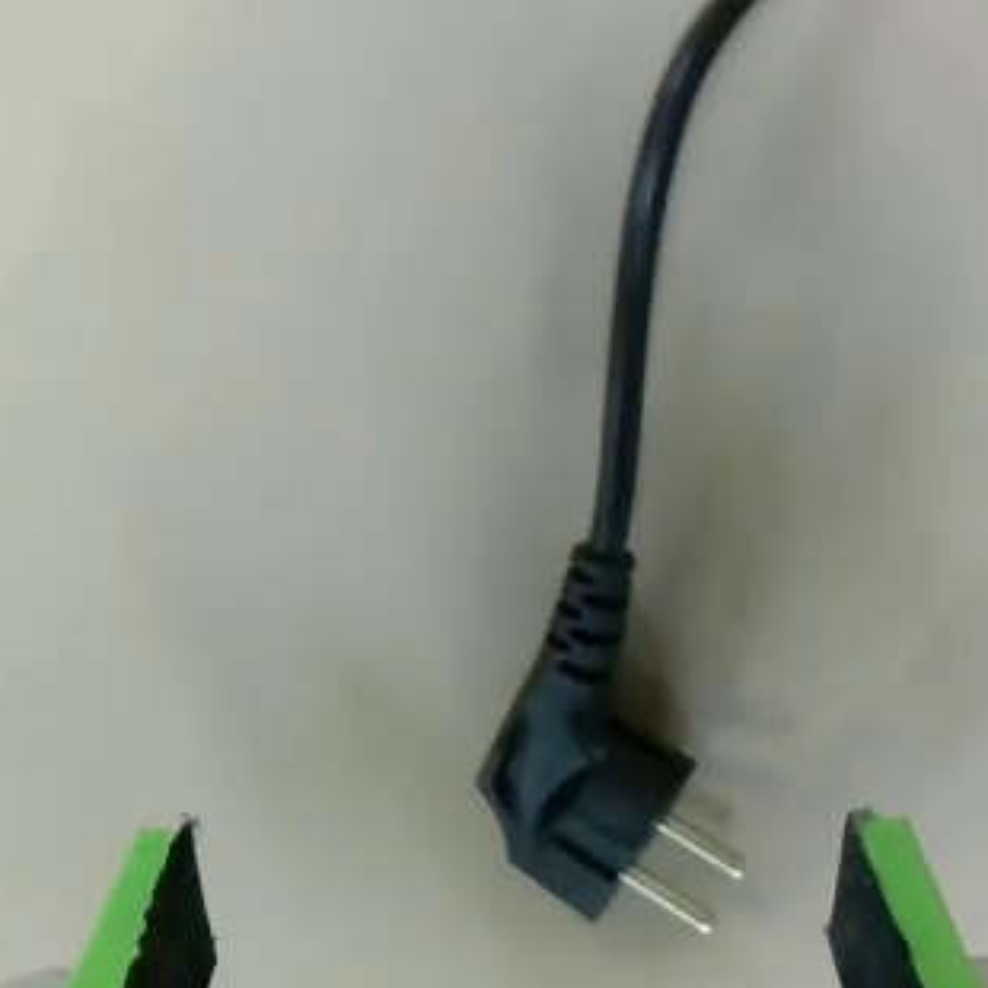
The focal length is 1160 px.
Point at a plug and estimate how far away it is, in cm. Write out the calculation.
Pixel: (578, 791)
Endpoints: (482, 796), (647, 738)
Size in pixels = sqrt((647 - 482)**2 + (796 - 738)**2) = 175 px
Actual size ~ 3.2 cm
Depth = focal length * actual size / size in pixels = 1160 * 3.2 / 175 = 21.2 cm
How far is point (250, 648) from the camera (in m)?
0.235
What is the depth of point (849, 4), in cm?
19.5
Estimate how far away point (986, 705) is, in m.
0.213
